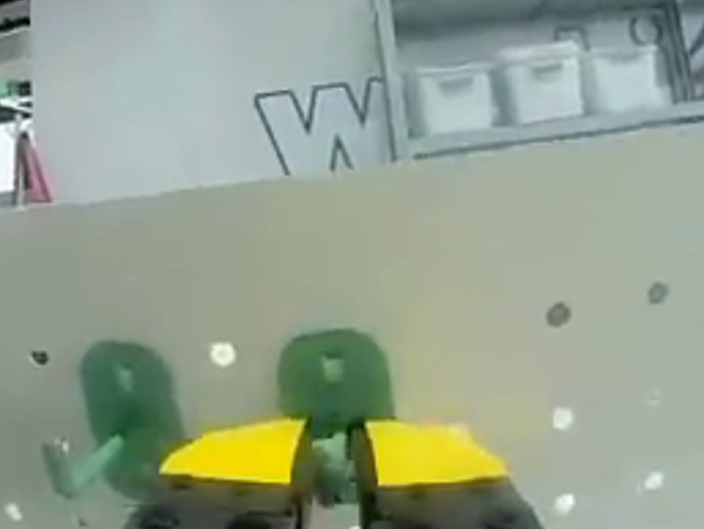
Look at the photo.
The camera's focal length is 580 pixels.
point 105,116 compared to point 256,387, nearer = Point 256,387
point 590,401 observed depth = 12.8 cm
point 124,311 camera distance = 13.1 cm
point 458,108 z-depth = 194.0 cm
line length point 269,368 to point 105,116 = 266.1 cm
